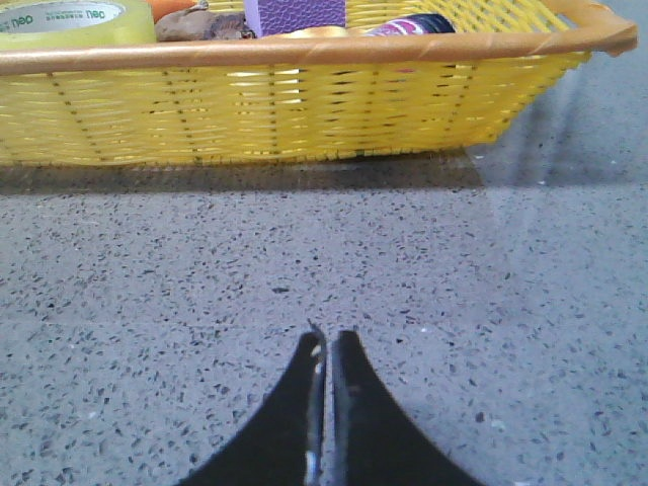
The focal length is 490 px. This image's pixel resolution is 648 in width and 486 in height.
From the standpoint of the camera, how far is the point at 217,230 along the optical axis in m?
0.22

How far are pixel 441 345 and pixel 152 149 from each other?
6.46 inches

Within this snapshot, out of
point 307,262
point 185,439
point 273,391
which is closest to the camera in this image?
point 273,391

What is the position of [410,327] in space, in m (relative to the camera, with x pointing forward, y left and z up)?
(0.178, -0.030, -0.034)

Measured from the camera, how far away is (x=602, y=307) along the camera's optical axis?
18.6cm

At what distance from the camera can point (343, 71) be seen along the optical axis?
0.20 metres

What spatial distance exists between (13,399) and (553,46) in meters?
0.22

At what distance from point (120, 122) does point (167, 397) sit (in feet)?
0.42

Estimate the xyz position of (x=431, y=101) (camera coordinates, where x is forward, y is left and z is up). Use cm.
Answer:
(21.4, -4.5, 5.6)

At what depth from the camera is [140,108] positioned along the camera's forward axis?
215mm

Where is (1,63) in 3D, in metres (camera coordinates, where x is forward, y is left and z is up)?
(0.188, 0.123, 0.064)

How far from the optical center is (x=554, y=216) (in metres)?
0.23

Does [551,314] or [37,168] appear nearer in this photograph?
[551,314]

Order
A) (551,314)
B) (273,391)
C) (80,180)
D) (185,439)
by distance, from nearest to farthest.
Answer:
(273,391) → (185,439) → (551,314) → (80,180)

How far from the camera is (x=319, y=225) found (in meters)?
0.23

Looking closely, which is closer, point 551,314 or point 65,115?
point 551,314

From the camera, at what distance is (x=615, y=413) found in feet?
0.50

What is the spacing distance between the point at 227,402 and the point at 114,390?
1.44 inches

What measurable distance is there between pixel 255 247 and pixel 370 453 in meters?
0.15

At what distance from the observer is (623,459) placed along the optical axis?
140 mm

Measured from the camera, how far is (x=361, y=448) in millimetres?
71

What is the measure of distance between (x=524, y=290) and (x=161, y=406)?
13.7 cm

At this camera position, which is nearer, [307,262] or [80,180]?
[307,262]
